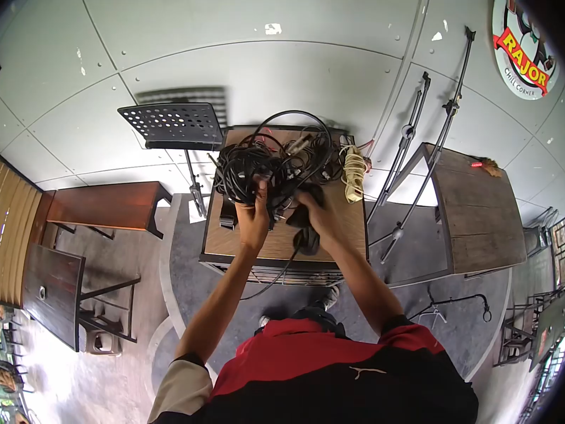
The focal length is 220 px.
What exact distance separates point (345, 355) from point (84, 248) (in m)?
2.56

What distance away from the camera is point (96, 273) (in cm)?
152.0

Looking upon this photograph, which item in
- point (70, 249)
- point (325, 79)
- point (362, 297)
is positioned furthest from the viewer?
point (70, 249)

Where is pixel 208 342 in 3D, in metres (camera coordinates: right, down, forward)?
(-0.121, 0.220, 0.301)

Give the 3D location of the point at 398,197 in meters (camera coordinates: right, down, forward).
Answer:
(0.853, -0.111, 1.430)

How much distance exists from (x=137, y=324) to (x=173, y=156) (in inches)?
57.54

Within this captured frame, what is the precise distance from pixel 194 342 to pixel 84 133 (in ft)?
4.73

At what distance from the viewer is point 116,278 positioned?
1.55m

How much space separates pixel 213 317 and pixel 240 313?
107.4cm

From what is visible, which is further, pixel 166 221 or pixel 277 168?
pixel 166 221

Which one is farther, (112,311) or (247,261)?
(112,311)

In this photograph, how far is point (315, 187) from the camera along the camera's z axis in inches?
15.36

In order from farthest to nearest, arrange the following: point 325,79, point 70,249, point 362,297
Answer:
1. point 70,249
2. point 325,79
3. point 362,297

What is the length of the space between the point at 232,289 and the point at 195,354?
0.443 feet

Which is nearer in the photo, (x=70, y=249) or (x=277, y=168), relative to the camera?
(x=277, y=168)

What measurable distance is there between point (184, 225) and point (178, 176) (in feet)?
1.31

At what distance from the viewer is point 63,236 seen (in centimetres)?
149.1

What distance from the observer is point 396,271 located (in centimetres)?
138.5

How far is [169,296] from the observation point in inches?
51.20

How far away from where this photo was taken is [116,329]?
1.24 m

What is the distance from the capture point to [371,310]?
0.36 metres

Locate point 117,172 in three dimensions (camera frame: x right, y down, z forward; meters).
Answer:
(-1.317, -0.336, 1.360)

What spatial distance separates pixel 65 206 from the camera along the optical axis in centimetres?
134.9
